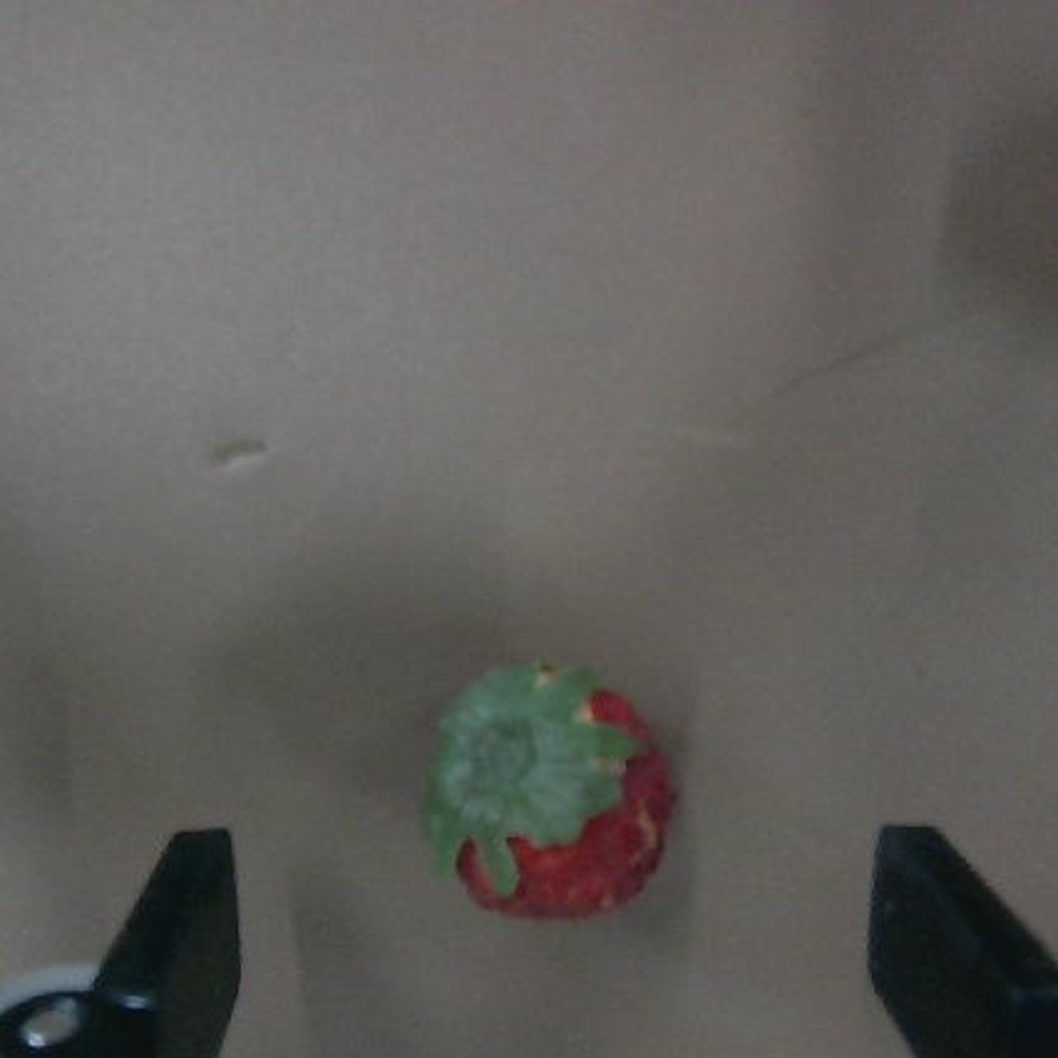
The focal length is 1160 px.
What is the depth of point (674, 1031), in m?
0.180
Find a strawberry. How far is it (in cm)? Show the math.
Location: (545, 813)
Endpoints: (527, 914), (575, 668)
Apparent size = sqrt((575 - 527)**2 + (914 - 668)**2) = 251 px
True size ~ 3.2 cm
Depth = focal length * true size / apparent size = 1160 * 3.2 / 251 = 14.8 cm
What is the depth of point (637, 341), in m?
0.144
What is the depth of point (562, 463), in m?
0.149
